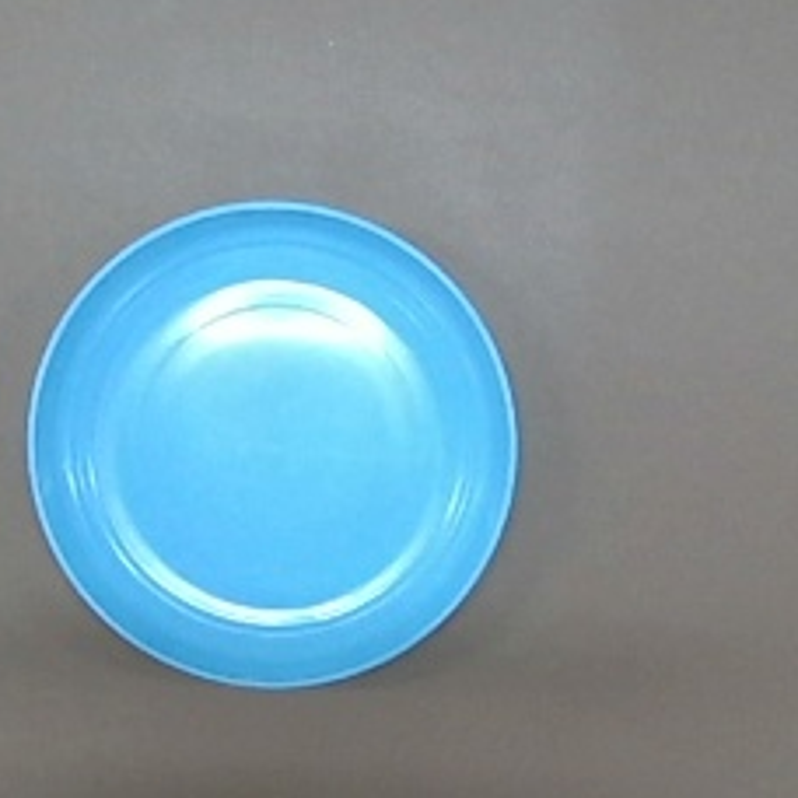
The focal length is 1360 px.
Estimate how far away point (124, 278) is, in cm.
54.5
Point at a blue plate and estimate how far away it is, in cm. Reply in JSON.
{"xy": [271, 418], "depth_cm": 56.5}
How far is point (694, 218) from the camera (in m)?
0.570
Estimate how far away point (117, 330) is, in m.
0.552
